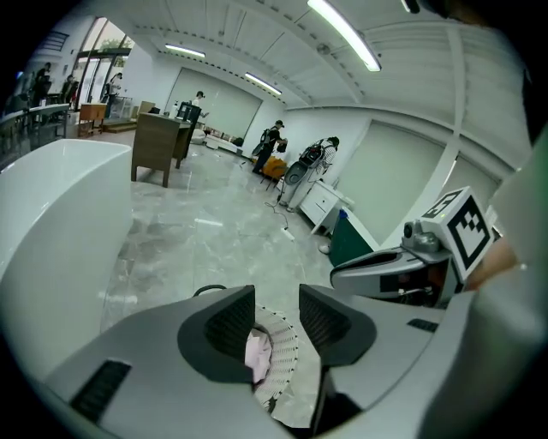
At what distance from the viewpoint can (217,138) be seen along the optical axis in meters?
4.388

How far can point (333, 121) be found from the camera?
2711 millimetres

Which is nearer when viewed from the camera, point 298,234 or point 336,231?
point 336,231

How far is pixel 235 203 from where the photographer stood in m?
1.742

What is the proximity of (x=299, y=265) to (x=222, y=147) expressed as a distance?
17.685 ft

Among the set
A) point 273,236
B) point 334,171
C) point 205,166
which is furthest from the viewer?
point 334,171

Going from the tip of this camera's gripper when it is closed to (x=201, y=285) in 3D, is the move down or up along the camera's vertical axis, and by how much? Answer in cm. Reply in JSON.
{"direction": "down", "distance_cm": 35.1}

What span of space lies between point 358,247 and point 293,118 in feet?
16.369

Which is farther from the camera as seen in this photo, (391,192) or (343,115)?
(343,115)

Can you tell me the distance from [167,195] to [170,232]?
0.592 m

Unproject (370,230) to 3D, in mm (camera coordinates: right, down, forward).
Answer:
(1632, 160, 1991)

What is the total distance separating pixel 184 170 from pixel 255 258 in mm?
1898

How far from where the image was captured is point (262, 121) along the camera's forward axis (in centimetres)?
453.3

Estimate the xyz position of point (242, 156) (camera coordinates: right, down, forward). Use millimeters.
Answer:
(-1500, -2816, 5208)

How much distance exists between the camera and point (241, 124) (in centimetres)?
450.3

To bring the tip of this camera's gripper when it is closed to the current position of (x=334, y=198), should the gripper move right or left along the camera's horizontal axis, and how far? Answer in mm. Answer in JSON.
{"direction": "right", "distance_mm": 923}

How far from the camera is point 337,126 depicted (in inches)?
102.51

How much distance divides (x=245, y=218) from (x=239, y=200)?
0.454 m

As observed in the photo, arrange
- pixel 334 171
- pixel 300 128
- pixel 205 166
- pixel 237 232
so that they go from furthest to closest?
1. pixel 300 128
2. pixel 334 171
3. pixel 205 166
4. pixel 237 232

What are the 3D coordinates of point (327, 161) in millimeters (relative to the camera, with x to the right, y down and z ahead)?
(923, -1094, 2175)

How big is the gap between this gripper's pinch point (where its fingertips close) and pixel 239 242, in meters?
1.146

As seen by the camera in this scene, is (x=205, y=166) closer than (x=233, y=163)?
Yes

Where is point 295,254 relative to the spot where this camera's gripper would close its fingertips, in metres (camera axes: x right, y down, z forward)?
(0.210, 0.335, 1.371)

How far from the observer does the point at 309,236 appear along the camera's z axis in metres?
2.054

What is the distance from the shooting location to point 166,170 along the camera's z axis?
1.116 meters

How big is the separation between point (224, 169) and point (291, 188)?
5.308 ft

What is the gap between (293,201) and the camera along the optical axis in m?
2.512
